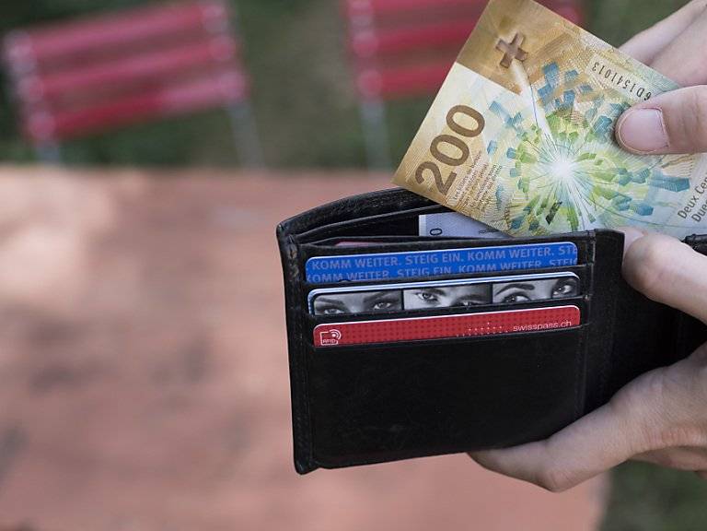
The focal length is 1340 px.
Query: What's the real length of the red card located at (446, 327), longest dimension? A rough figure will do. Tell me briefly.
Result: Probably 8 centimetres.
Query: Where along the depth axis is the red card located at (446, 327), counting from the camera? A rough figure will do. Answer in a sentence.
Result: It's about 43 centimetres away.
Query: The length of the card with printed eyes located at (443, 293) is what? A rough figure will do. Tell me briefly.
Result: 9 centimetres or so.
